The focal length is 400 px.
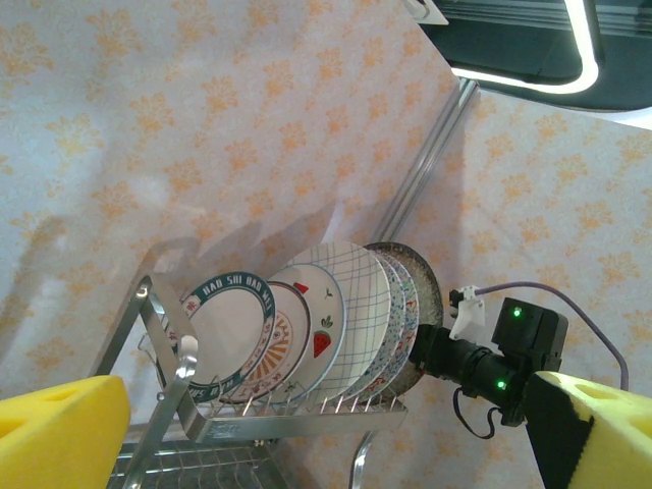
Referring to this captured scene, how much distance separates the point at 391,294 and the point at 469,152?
444 millimetres

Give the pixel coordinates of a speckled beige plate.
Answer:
[422,289]

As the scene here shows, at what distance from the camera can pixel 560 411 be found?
0.079 m

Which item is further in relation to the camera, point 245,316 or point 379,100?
point 379,100

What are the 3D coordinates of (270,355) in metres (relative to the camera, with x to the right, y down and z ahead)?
(-0.066, 0.144, 0.527)

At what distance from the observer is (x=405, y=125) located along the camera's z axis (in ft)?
2.655

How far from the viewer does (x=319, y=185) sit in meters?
0.740

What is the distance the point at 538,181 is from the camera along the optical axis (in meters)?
0.739

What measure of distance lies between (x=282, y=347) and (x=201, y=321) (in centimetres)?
11.9

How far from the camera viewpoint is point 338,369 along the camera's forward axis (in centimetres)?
52.8

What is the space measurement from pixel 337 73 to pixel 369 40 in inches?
3.06

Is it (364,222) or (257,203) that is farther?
(364,222)

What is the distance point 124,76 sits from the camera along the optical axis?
0.463 metres

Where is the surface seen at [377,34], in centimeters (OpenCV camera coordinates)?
(9.3, -34.8, 65.6)

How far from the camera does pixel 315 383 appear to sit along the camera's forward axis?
0.494 meters

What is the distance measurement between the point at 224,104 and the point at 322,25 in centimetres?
19.0

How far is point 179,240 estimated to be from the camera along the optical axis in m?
0.612

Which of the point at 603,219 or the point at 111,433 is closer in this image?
the point at 111,433
